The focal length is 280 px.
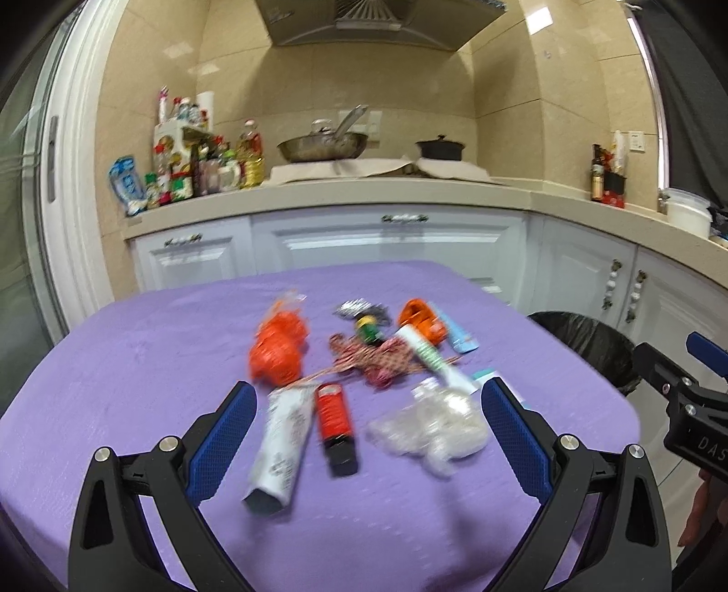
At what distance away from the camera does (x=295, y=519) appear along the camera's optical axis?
0.122m

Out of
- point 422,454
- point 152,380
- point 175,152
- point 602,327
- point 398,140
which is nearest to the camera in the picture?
point 422,454

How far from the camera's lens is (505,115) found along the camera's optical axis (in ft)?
2.779

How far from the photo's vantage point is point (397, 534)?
0.114 m

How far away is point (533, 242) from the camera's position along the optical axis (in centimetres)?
73.6

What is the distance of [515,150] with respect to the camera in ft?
2.814

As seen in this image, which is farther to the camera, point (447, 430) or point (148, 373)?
point (148, 373)

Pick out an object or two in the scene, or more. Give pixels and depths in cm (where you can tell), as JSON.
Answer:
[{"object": "white tube", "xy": [280, 444], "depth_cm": 14.8}, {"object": "small green-capped bottle", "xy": [366, 328], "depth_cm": 28.4}, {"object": "black pot", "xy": [439, 148], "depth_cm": 85.3}, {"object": "checked ribbon", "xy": [378, 360], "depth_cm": 22.5}, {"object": "orange net bag", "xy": [278, 351]}, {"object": "clear crumpled plastic bag", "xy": [432, 428]}]

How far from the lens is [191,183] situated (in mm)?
629

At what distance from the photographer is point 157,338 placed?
0.979 feet

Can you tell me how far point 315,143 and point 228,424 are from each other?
33.70 inches

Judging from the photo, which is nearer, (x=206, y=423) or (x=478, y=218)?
(x=206, y=423)

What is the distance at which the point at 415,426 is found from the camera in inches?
6.32

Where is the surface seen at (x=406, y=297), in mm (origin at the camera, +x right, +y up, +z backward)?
(55, 12, -398)

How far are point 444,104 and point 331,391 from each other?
1368mm

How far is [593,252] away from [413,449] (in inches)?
25.99

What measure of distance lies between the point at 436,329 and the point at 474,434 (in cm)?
13.3

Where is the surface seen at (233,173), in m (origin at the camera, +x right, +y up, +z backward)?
(-0.404, 0.397, -0.696)
